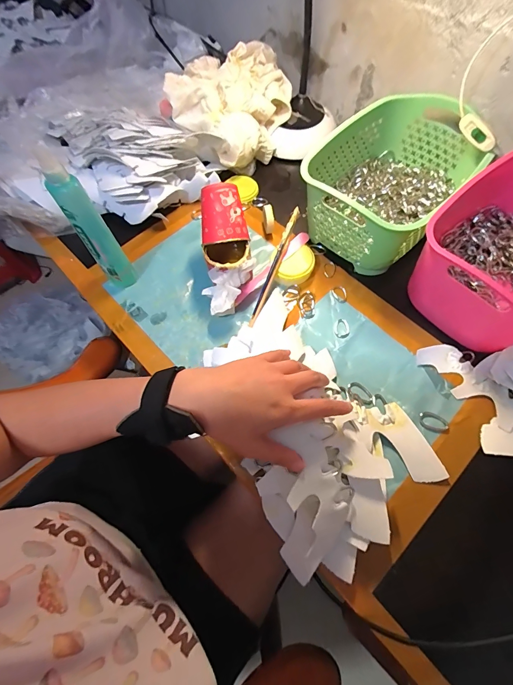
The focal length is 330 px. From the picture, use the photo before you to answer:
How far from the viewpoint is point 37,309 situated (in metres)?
1.106

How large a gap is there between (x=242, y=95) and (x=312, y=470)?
0.606 metres

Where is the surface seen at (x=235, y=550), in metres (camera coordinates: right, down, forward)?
(-0.026, 0.267, 0.426)

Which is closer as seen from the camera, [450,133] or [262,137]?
[450,133]

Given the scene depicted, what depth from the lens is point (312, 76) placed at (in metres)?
0.661

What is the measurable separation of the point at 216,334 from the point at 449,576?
41.6 centimetres

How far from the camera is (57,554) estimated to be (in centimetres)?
25.0

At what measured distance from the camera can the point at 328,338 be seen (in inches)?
18.79

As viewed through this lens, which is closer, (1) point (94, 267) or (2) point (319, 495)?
(2) point (319, 495)

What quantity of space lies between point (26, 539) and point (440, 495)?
1.346 ft

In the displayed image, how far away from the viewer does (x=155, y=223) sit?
579 mm

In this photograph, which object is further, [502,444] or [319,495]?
[502,444]

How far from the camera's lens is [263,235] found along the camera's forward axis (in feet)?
1.873

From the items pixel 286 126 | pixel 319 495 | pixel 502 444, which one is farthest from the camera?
pixel 286 126

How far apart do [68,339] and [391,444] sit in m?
1.082

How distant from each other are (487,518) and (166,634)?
37.9 centimetres

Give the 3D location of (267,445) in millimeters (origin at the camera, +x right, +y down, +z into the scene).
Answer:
(11, 96, 308)

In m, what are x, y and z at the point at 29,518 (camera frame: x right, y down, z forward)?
(-0.185, 0.143, 0.269)

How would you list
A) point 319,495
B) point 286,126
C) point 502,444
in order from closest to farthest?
point 319,495 < point 502,444 < point 286,126

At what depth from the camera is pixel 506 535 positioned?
0.384 metres

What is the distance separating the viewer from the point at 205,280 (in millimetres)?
526

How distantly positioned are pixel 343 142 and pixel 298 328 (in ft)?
0.979

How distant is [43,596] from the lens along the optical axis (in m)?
0.226
